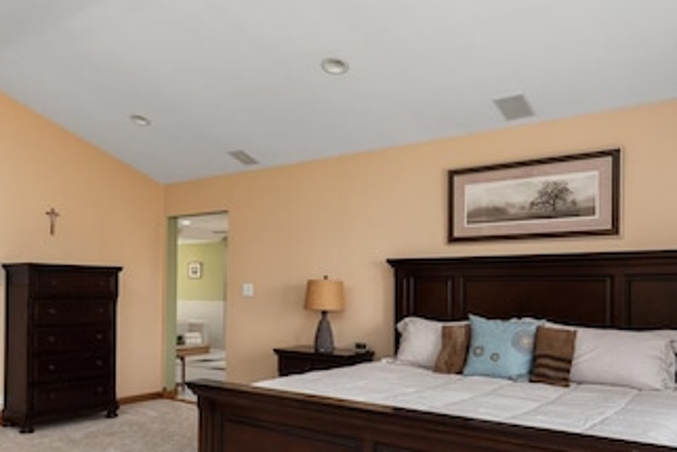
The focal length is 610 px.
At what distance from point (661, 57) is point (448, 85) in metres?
1.17

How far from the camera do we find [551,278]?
447 centimetres

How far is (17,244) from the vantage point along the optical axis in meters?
5.25

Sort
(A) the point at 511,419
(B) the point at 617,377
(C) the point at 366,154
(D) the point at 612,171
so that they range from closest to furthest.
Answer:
(A) the point at 511,419, (B) the point at 617,377, (D) the point at 612,171, (C) the point at 366,154

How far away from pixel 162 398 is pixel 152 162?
2601 mm

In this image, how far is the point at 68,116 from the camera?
553 centimetres

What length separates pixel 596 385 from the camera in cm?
371

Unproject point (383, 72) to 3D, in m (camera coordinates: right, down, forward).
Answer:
(0.26, -1.00, 4.34)

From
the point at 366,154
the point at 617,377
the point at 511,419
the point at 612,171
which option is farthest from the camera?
the point at 366,154

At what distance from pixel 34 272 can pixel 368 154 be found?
302 cm

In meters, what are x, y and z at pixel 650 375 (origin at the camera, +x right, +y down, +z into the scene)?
(1.68, 0.84, 3.64)

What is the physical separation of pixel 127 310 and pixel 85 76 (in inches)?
101

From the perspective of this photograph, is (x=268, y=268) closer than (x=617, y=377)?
No

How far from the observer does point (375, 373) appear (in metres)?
3.95

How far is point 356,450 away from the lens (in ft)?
8.69

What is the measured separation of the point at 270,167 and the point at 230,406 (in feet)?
10.7

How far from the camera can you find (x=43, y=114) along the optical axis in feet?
18.2

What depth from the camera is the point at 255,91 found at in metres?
4.75

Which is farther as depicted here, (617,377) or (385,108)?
(385,108)

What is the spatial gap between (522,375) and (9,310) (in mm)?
4195

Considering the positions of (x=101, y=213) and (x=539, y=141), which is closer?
(x=539, y=141)

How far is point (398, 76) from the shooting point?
437cm

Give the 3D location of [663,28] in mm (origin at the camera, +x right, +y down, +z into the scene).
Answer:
(1664, -1013, 3718)
